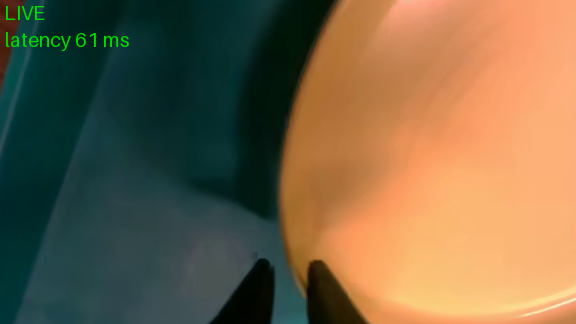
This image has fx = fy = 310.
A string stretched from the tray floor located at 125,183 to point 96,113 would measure 1in.
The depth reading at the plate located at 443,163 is 4in.
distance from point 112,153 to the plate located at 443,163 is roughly 4in
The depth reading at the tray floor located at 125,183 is 4in.
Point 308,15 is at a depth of 4in.
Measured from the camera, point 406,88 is 4in away.
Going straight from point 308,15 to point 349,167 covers 2in.
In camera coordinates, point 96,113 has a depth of 4in.
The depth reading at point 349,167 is 4in.
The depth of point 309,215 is 4in.
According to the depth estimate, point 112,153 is 4in from the camera.
